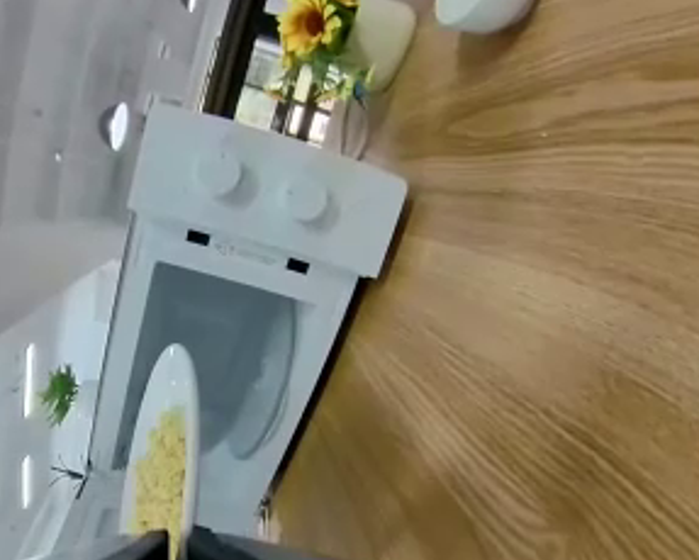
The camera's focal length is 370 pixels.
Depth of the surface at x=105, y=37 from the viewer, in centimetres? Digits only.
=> 405.7
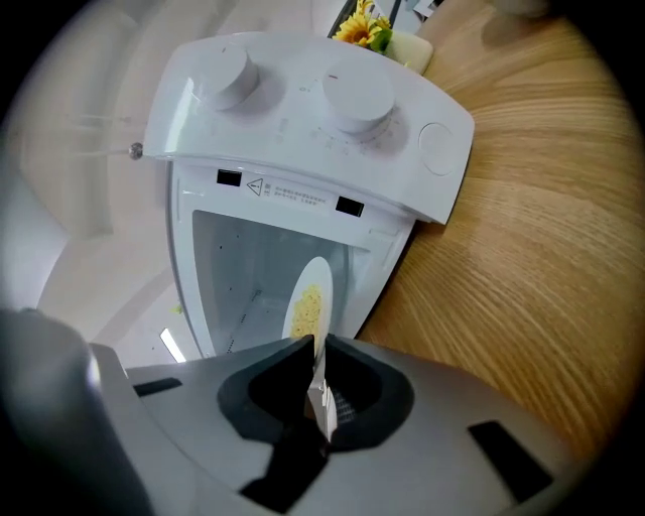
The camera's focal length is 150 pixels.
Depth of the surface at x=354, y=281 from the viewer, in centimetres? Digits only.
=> 16.4
